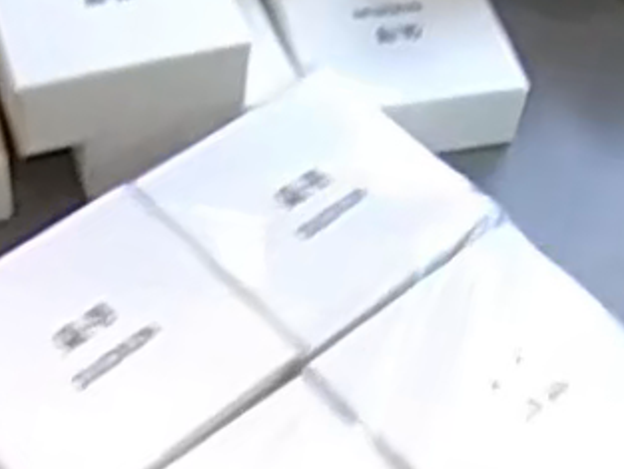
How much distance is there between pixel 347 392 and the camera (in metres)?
0.409

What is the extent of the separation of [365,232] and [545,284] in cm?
6.2

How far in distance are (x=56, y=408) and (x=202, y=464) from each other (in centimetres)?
4.7

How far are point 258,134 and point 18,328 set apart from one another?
117 mm

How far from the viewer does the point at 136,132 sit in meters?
0.517

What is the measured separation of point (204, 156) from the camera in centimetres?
46.7

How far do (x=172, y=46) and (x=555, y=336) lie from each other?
7.06 inches

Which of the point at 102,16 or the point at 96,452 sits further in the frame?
the point at 102,16

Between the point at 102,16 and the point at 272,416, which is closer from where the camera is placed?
the point at 272,416

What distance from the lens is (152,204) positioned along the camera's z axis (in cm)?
44.6

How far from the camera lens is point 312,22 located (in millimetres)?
565

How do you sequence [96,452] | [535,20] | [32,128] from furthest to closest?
[535,20] → [32,128] → [96,452]

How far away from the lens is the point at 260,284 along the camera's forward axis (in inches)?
16.93

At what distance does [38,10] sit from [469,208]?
0.596 ft

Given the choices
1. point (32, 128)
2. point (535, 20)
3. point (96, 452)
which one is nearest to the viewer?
point (96, 452)

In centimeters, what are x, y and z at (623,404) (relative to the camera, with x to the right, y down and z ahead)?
(9.7, 5.2, 41.8)

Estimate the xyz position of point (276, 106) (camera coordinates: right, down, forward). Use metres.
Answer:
(-0.014, -0.048, 0.493)

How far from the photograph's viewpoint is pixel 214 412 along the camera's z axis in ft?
1.323

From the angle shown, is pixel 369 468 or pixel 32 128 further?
pixel 32 128

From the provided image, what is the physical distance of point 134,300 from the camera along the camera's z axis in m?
0.423

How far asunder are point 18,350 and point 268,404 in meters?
0.078

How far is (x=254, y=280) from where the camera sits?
1.413 ft

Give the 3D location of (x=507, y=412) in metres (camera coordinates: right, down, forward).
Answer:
(0.060, 0.054, 0.413)
